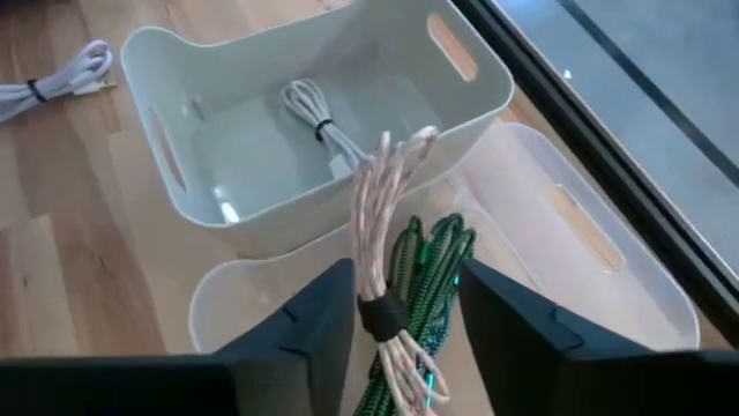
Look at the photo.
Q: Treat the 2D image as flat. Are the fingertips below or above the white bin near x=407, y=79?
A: below
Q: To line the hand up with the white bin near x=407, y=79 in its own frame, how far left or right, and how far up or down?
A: right: 0.6 inches, then up: 1.9 inches
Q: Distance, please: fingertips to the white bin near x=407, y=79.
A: 9.4 inches
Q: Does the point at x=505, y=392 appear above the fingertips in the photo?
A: no
